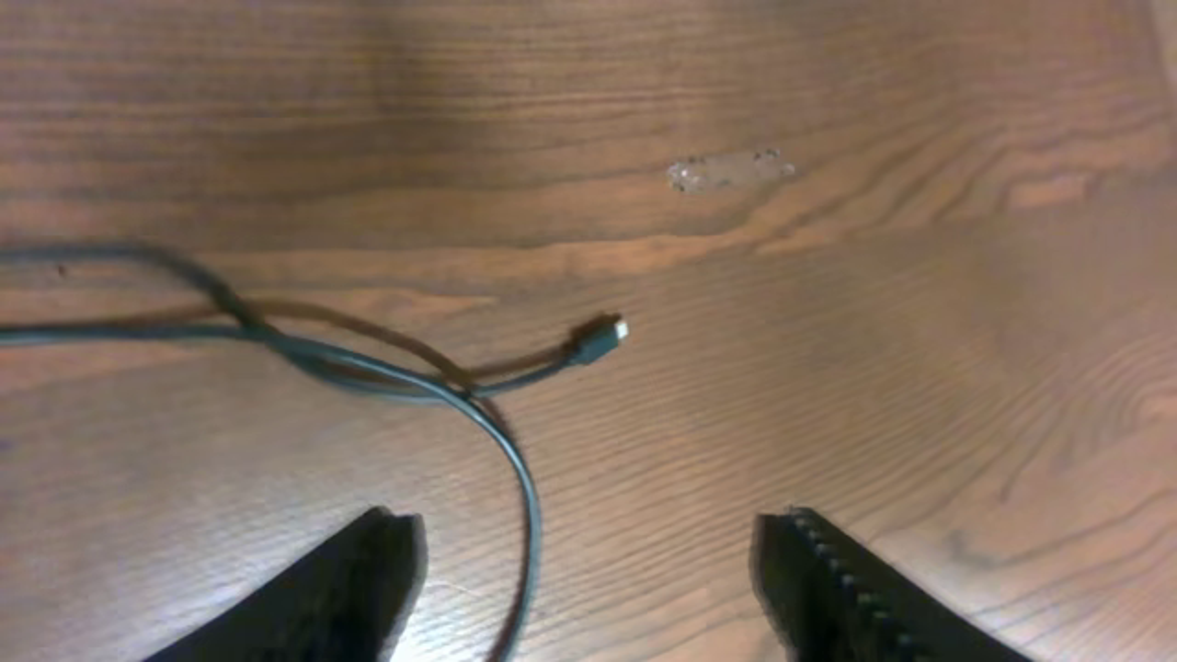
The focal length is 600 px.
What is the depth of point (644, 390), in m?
0.27
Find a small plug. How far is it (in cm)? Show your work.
Position in the image: (598, 337)
Edge pixels: (572, 353), (625, 323)
Span in pixels = sqrt((625 - 572)^2 + (353 - 323)^2) = 61 px
Physical span ≈ 2.8 cm
Depth = focal length * physical span / span in pixels = 600 * 2.8 / 61 = 27.5 cm
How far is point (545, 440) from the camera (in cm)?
25.1
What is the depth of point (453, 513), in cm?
23.3
